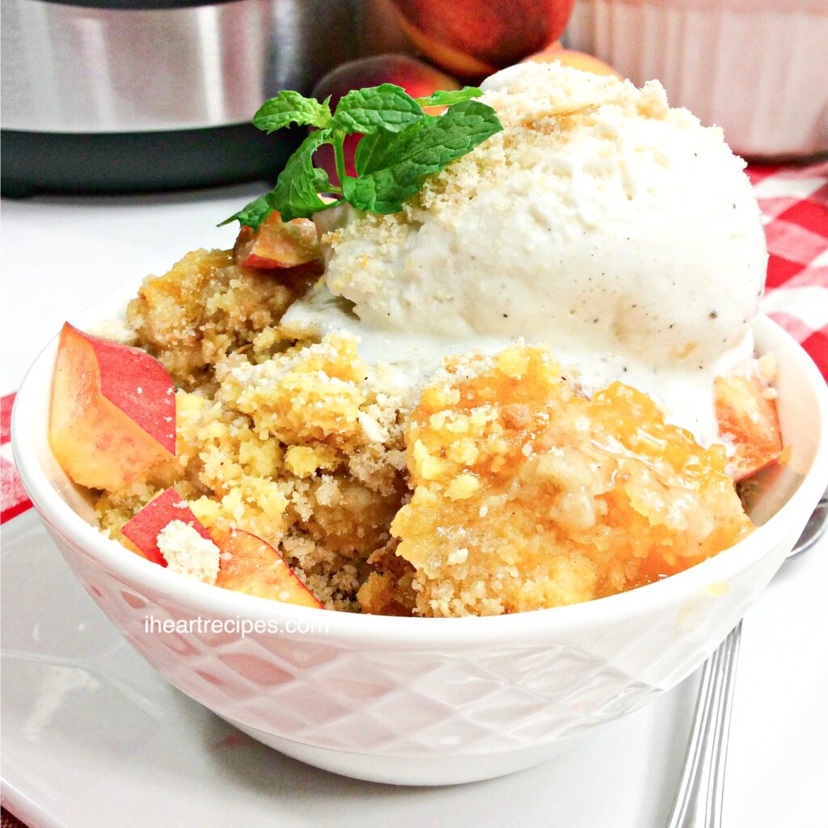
Q1. Teleop here, how wide is the baked peach slice at pixel (108, 411) so I can set the jaws?
A1. 21 mm

Q2. Teleop here, how wide is the peach dump cake so I can set the jaws?
A2. 117 mm

Q3. Tell me the actual length of the mint sprig.
A3. 49 mm

Q4. Tell me how far it is between the peach dump cake at pixel (442, 362) and the scoop of vanilla ice cream at pixel (576, 242).
A4. 29 mm

Q5. What's the distance to the whole peach at pixel (375, 76) from the camera position?
A5. 427 mm

